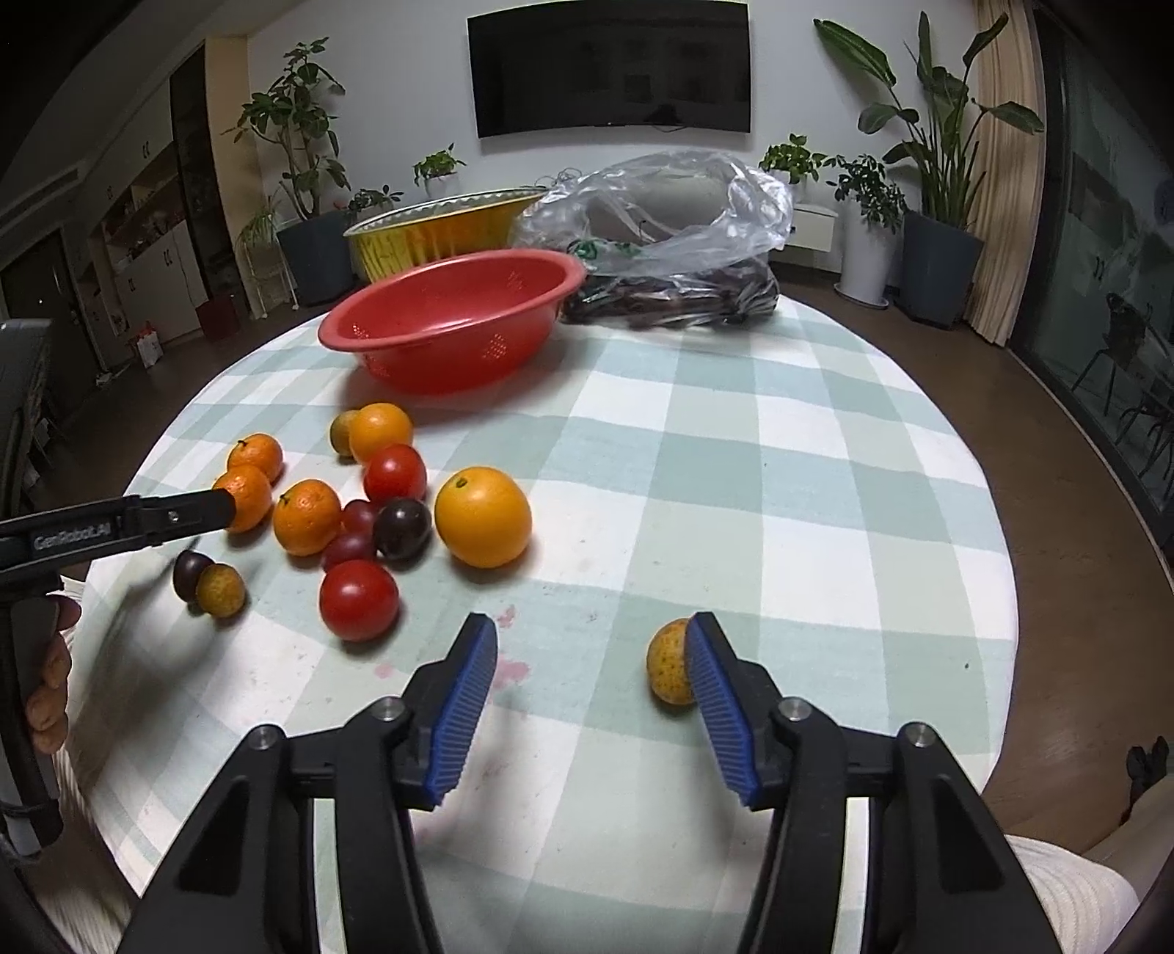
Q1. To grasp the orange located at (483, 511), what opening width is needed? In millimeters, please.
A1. 36 millimeters

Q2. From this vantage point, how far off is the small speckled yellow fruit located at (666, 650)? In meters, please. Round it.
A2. 0.13 meters

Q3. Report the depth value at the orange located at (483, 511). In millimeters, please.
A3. 160 millimeters

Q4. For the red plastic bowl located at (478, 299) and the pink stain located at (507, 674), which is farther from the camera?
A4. The red plastic bowl

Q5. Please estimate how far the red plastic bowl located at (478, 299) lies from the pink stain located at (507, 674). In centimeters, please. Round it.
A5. 33 centimeters

